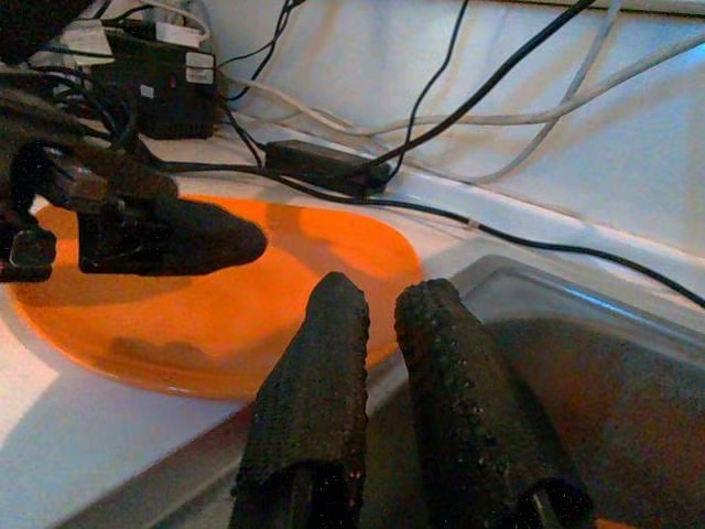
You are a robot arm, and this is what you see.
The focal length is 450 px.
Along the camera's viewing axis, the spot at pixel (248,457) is 60mm out.
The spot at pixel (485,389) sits 64mm from the camera.
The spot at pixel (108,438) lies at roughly 147mm from the camera.
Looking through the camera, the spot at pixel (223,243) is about 171mm away.
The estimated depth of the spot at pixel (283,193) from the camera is 437mm.
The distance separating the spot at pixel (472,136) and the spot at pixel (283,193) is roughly 191mm.
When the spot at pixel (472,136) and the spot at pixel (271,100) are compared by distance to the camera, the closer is the spot at pixel (472,136).
